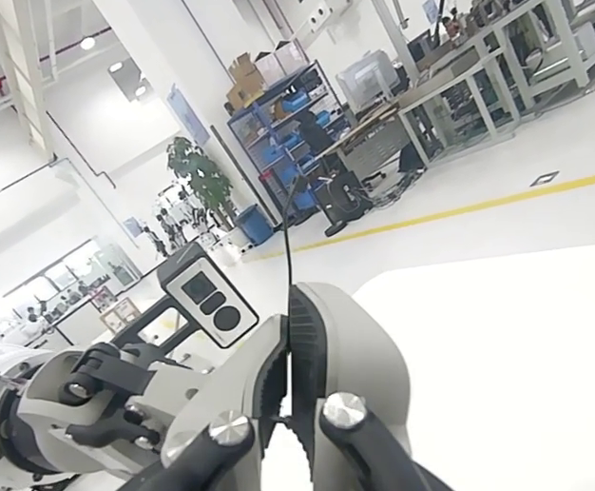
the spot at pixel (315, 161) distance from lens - 4.58 meters
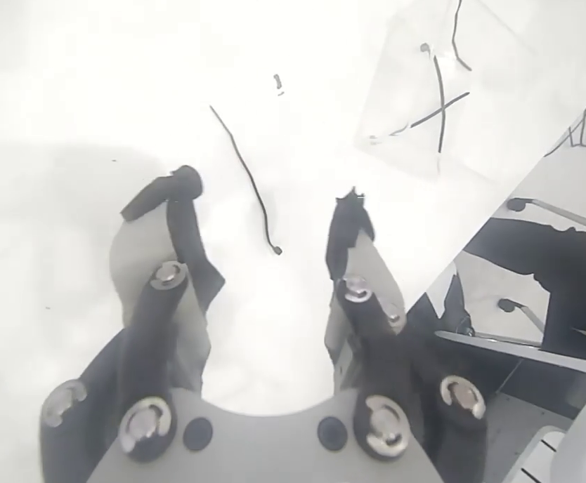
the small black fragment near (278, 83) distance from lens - 0.17 meters
